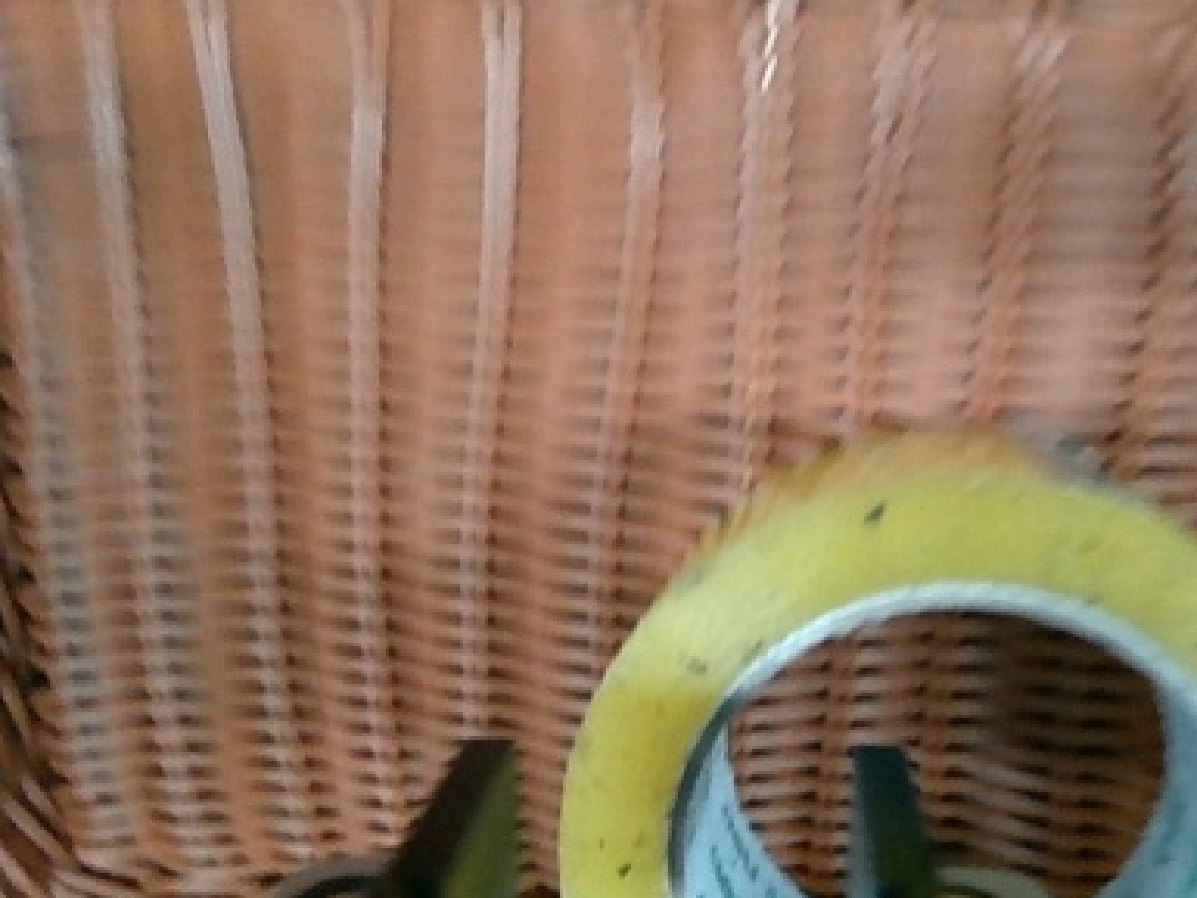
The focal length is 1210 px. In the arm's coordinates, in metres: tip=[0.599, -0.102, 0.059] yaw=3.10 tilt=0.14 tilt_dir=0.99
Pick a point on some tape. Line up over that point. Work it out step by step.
Tape: at (980, 769)
Where the gripper would land: (680, 851)
Error right in the image ≈ 0.048 m
Error up in the image ≈ -0.019 m (measured in the arm's xy plane; from this camera angle, the point appears above the landing spot)
Image right, in the arm's axes = (cos(yaw), sin(yaw)) = (cos(3.10), sin(3.10)) = (-0.999, 0.042)
Image up, in the arm's axes = (-sin(yaw), cos(yaw)) = (-0.042, -0.999)
Move = error right · image right + error up · image up = 0.048 · (-0.999, 0.042) + (-0.019) · (-0.042, -0.999) = (-0.047, 0.021) m
Target = tip + move = (0.599, -0.102) + (-0.047, 0.021) = (0.552, -0.081) m
Length of the move = √((-0.047)² + 0.021²) = 0.051 m
Already lined up (within 0.02 m)? 0.051 ≥ 0.02, so no
